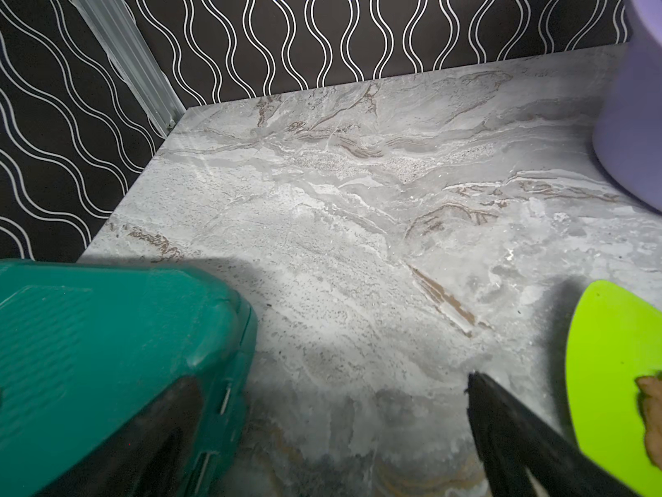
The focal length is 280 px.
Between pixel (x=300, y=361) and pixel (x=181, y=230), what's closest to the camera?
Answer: That would be pixel (x=300, y=361).
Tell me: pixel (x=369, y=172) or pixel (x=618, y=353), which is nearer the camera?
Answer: Pixel (x=618, y=353) is closer to the camera.
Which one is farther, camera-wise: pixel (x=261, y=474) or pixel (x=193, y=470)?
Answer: Pixel (x=261, y=474) is more distant.
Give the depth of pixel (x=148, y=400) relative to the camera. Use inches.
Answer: 4.3 inches, roughly.
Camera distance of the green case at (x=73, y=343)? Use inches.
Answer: It's 5.0 inches away.
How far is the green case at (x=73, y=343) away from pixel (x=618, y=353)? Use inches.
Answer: Approximately 9.8 inches.
